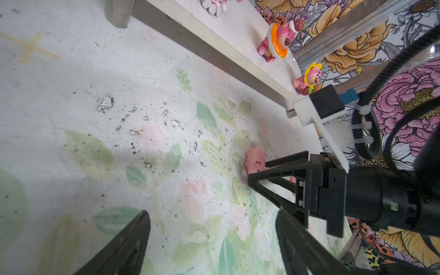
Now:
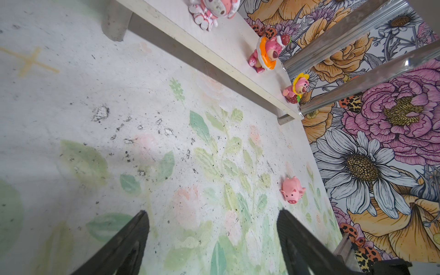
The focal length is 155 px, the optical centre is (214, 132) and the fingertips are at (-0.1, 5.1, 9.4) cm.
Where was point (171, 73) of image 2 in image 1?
[177, 62]
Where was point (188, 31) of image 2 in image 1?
[195, 16]
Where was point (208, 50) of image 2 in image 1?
[216, 37]
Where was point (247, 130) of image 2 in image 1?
[255, 123]
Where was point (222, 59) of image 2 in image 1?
[231, 46]
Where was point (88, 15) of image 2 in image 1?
[90, 0]
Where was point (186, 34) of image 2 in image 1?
[194, 19]
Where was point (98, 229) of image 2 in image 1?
[104, 222]
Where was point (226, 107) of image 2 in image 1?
[234, 99]
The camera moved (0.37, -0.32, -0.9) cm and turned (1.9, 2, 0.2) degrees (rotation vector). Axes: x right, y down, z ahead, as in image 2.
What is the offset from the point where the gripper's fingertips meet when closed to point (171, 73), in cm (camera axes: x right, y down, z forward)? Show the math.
Same point in image 1: (177, 62)
Lens distortion: small
Without the rotation = (177, 62) rotated by (-1.9, -2, -0.2) degrees = (172, 68)
Shift in y = 68 - 73 = -5 px, too small to triangulate
Depth: about 23.1 cm
Right of the camera: about -6.5 cm
Down from the camera: about -8.2 cm
From the fingertips = (right, down, depth) - fingertips = (-6.5, -8.2, 23.1) - (-0.1, 5.1, 9.4) = (-6.4, -13.3, 13.7) cm
Between the fingers? no
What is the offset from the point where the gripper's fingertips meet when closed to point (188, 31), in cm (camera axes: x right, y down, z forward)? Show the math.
Same point in image 1: (195, 16)
Lens distortion: small
Without the rotation = (195, 16) rotated by (-1.9, -2, -0.2) degrees = (190, 23)
Shift in y = 23 - 31 = -8 px, too small to triangulate
Depth: about 17.9 cm
Right of the camera: about -3.1 cm
Down from the camera: about -10.9 cm
From the fingertips = (right, down, depth) - fingertips = (-3.1, -10.9, 17.9) - (-0.1, 5.1, 9.4) = (-3.0, -16.0, 8.5) cm
Between the fingers? no
